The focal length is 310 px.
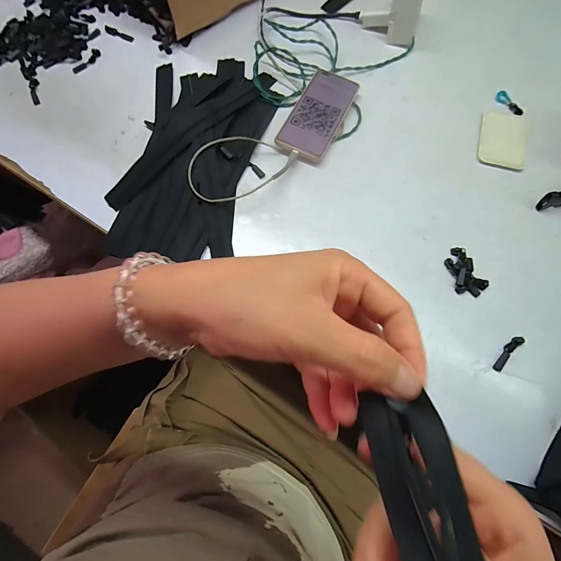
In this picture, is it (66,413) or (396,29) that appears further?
(66,413)

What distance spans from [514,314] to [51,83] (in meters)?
0.78

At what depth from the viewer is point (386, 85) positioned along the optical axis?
50.7 centimetres

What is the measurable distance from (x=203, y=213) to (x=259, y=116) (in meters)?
0.19

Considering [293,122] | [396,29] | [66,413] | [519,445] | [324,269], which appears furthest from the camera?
[66,413]

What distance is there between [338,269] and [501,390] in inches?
13.25

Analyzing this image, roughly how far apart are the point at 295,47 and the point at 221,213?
13.13 inches

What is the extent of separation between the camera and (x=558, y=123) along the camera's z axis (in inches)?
19.23

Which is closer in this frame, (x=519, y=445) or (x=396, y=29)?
(x=519, y=445)

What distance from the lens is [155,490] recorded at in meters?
0.33

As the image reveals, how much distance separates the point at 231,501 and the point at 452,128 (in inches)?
22.80

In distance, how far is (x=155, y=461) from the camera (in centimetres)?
36.1

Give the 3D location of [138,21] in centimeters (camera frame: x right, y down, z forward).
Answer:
(-25.8, -47.0, 56.3)

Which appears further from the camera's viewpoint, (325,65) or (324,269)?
(325,65)

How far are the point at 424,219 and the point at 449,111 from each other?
19.7cm

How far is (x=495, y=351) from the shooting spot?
37.8 centimetres

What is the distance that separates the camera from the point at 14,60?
0.52 meters

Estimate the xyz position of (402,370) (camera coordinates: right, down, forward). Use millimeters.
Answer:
(54, 40, 137)

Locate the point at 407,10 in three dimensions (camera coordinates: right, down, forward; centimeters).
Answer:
(20.4, -43.3, 49.7)

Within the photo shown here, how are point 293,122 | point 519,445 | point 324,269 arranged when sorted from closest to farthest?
point 324,269, point 519,445, point 293,122

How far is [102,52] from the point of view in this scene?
21.06 inches

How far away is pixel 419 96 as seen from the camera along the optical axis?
49.8cm

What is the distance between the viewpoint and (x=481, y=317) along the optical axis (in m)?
0.39
